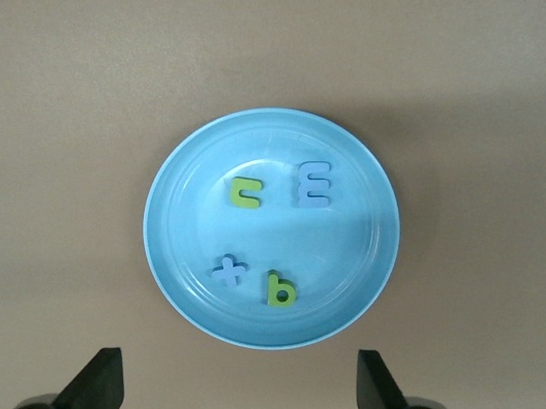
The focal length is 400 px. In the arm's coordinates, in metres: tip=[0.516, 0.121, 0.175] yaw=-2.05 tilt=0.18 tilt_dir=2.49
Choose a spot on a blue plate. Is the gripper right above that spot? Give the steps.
Blue plate: at (272, 224)
Where the gripper would land: (259, 239)
Error right in the image ≈ 0.011 m
Error up in the image ≈ 0.013 m
Image right, in the arm's axes = (cos(yaw), sin(yaw)) = (cos(-2.05), sin(-2.05)) = (-0.461, -0.887)
Image up, in the arm's axes = (-sin(yaw), cos(yaw)) = (0.887, -0.461)
Move = error right · image right + error up · image up = 0.011 · (-0.461, -0.887) + 0.013 · (0.887, -0.461) = (0.006, -0.016) m
Target = tip + move = (0.516, 0.121) + (0.006, -0.016) = (0.522, 0.105) m
Distance to move = √(0.006² + (-0.016)²) = 0.017 m
Lined up (within 0.02 m)? 0.017 < 0.02, so yes
